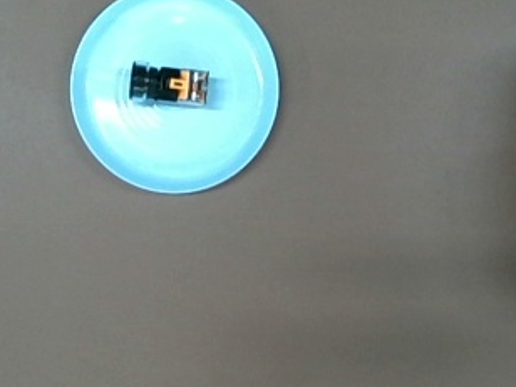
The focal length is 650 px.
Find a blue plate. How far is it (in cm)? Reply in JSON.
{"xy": [161, 146], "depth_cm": 59.4}
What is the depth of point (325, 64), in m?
0.596
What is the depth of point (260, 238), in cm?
60.3
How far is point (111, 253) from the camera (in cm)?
60.1
